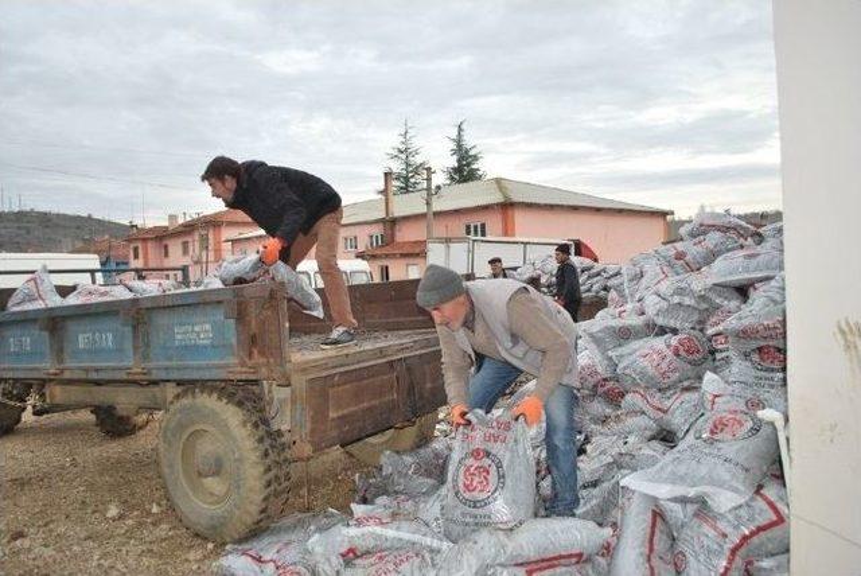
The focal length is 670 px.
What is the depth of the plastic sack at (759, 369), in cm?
349.2
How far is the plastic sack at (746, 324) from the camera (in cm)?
348.0
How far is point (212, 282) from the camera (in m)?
5.72
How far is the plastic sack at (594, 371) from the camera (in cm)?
447.7
